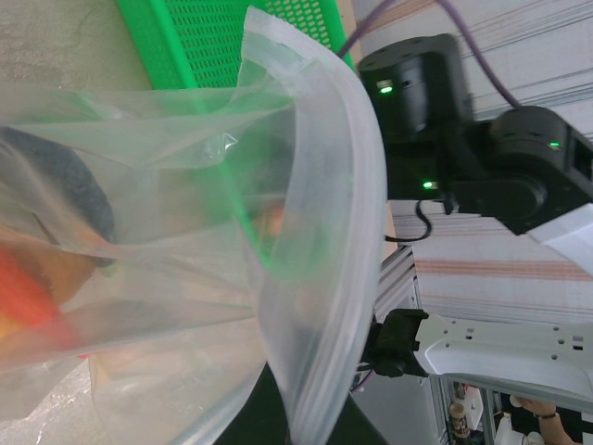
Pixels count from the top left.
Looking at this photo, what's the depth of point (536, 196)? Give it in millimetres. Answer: Point (536, 196) is at a depth of 233mm.
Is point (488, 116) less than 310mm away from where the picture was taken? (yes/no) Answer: No.
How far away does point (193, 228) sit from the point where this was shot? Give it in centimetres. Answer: The camera sees point (193, 228) at a depth of 37.5cm.
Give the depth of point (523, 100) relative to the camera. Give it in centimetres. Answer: From the viewpoint of this photo, point (523, 100) is 60.6cm away.
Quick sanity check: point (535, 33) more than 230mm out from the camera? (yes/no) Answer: Yes.
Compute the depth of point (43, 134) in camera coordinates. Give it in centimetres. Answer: The range from the camera to point (43, 134) is 28.7cm.
